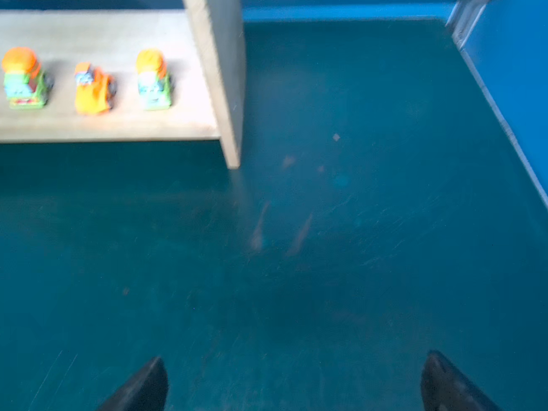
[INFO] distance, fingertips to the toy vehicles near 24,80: 36.8 cm
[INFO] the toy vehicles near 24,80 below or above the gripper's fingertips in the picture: above
